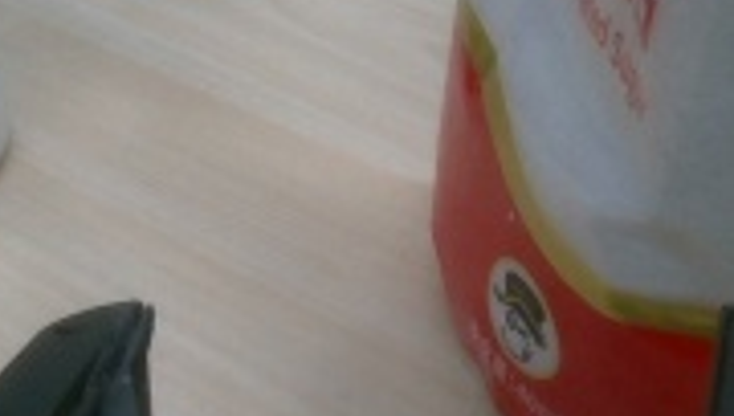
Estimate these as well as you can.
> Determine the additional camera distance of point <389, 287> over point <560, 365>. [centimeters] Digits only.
6.6
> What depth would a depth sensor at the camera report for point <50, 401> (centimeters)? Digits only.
7.4
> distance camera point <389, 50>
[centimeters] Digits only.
30.1
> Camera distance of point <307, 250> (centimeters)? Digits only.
22.6
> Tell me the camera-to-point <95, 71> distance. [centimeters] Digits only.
28.3
